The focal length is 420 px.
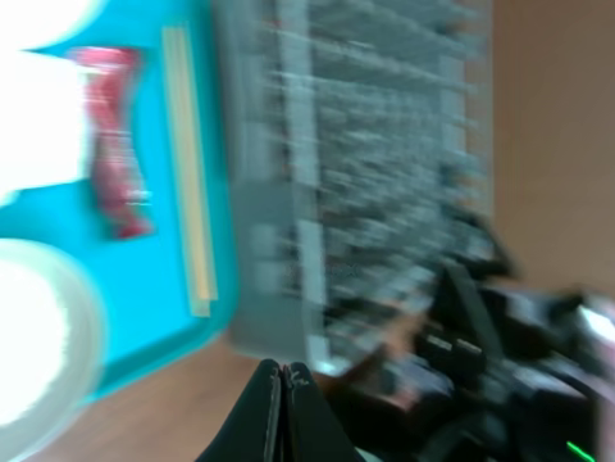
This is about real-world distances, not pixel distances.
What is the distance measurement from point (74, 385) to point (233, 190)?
192mm

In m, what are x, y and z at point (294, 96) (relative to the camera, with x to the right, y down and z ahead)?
(-0.011, -0.103, 0.320)

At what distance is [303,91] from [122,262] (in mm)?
186

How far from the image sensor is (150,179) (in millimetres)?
319

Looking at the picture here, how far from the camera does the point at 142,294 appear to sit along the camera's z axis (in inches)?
12.47

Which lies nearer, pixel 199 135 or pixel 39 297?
pixel 39 297

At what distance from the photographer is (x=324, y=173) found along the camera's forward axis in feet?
1.527

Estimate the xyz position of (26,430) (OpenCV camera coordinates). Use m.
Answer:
(-0.160, 0.113, 0.225)

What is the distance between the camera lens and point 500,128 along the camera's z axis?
875mm

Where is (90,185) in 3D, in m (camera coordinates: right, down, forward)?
(-0.152, -0.032, 0.282)

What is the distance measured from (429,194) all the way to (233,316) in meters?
0.423

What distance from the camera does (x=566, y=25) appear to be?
0.782 meters

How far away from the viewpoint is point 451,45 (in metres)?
0.657

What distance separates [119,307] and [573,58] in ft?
2.874

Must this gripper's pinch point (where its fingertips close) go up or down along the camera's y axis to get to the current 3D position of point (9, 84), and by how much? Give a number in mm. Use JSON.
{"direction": "up", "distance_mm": 118}

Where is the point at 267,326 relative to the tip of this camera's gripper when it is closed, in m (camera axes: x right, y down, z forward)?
(-0.030, 0.051, 0.274)

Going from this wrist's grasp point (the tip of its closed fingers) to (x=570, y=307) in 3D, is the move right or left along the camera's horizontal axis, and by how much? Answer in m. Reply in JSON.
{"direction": "right", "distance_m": 0.216}

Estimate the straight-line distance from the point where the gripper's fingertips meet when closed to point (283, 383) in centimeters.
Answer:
0.9

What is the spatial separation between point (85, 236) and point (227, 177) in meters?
0.129

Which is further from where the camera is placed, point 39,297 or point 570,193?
point 570,193

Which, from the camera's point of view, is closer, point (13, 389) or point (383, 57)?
point (13, 389)

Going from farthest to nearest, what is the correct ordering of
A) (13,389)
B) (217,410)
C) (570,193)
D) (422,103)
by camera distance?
(570,193) → (422,103) → (217,410) → (13,389)

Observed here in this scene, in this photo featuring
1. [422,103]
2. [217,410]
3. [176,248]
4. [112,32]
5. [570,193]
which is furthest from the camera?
[570,193]

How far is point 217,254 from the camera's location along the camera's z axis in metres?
0.366

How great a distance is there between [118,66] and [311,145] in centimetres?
14.9

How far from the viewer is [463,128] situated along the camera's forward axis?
737 mm

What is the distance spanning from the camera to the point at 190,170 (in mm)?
347
